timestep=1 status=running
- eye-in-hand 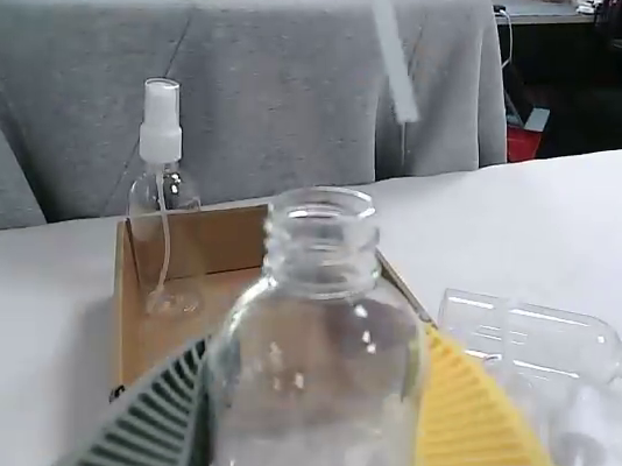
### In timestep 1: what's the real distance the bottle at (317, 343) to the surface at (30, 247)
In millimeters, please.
362

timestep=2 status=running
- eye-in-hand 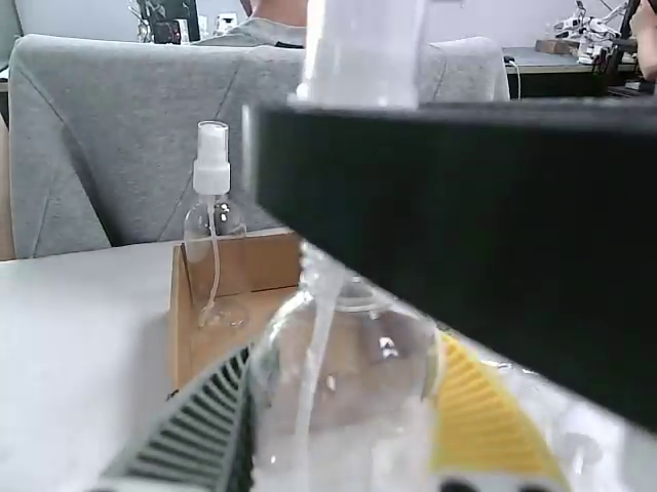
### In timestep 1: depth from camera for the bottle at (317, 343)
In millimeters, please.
117

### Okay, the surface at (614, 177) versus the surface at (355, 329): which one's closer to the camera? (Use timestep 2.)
surface at (614, 177)

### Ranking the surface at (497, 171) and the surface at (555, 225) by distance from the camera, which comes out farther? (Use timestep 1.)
surface at (497, 171)

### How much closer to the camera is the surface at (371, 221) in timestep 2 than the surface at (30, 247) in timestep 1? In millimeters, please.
345

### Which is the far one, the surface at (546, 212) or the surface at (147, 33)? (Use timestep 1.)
surface at (546, 212)

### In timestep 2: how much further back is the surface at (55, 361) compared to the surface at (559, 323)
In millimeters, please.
265

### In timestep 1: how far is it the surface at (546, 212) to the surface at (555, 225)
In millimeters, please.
23

